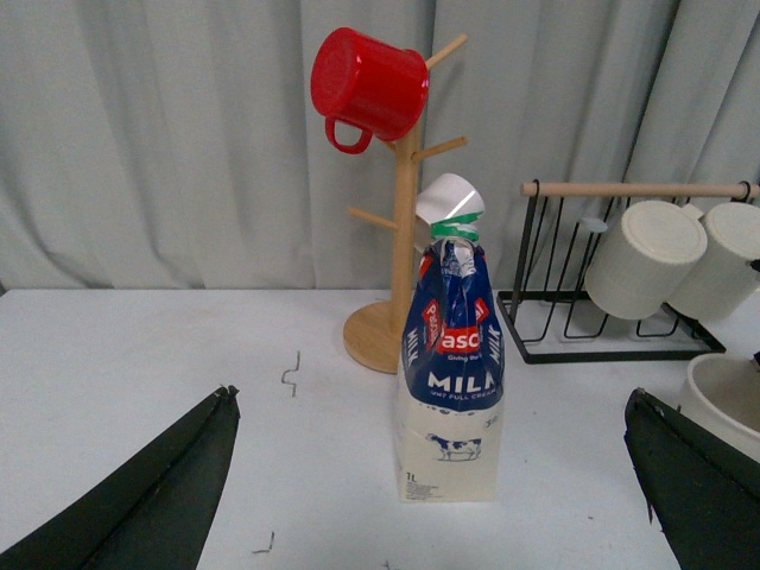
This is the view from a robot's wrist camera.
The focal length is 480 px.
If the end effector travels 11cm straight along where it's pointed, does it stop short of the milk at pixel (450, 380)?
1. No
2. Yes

2

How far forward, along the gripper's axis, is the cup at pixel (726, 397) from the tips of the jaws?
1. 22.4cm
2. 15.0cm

1

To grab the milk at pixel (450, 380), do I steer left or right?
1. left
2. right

2

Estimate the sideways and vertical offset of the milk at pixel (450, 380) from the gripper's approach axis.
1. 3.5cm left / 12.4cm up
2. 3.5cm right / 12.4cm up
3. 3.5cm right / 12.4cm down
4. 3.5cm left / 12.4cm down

3

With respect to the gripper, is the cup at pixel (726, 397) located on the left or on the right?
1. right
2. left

1

